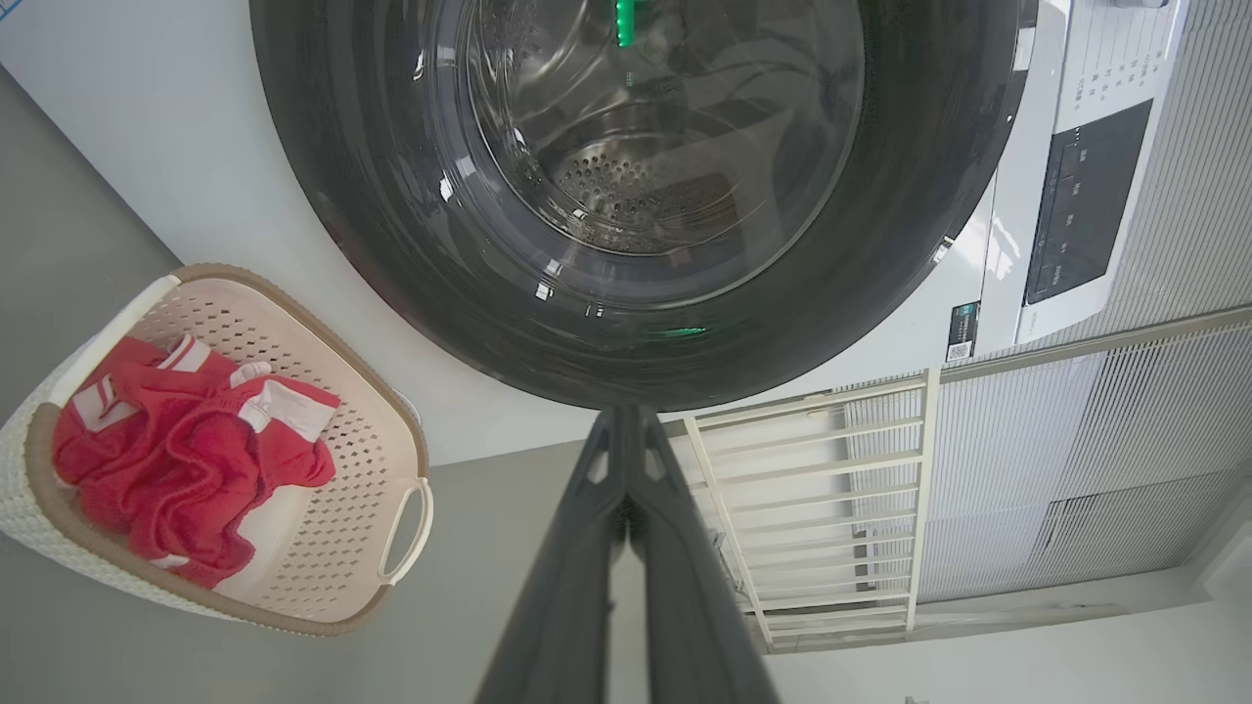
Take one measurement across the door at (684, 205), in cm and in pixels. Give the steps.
Physical span ~ 52.6 cm
Edge pixels: (312, 205), (975, 205)
Apparent span = 975 - 312 = 663 px
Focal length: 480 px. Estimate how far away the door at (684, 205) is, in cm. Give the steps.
Depth = focal length * physical span / apparent span = 480 * 52.6 / 663 = 38.1 cm
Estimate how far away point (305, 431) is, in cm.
44.6
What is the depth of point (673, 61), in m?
0.390
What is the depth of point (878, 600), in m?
2.146
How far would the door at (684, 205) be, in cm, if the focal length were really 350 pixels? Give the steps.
Depth = focal length * physical span / apparent span = 350 * 52.6 / 663 = 27.8 cm
